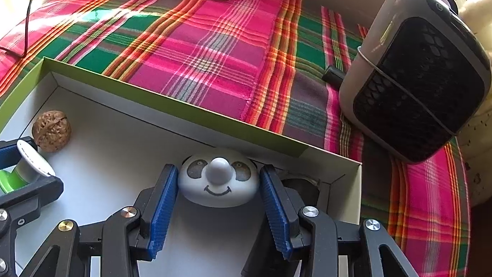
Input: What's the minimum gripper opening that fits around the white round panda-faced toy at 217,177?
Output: 4.3 centimeters.
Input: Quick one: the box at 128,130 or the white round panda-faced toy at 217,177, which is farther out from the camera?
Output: The box.
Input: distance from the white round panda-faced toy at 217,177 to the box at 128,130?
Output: 7.4 centimeters.
